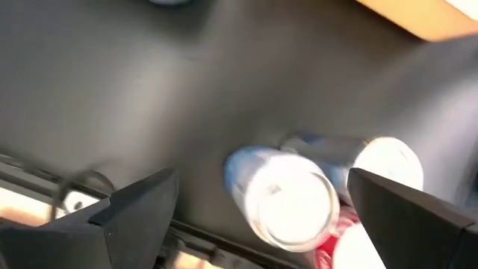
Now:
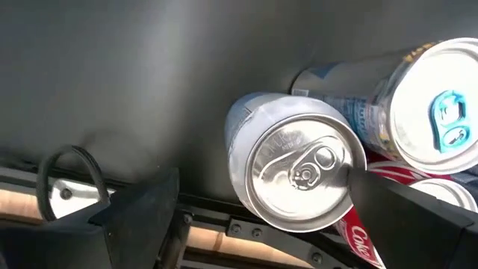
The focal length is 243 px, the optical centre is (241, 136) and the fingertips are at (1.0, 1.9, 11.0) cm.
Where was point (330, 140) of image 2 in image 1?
[317, 189]
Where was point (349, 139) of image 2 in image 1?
[329, 190]
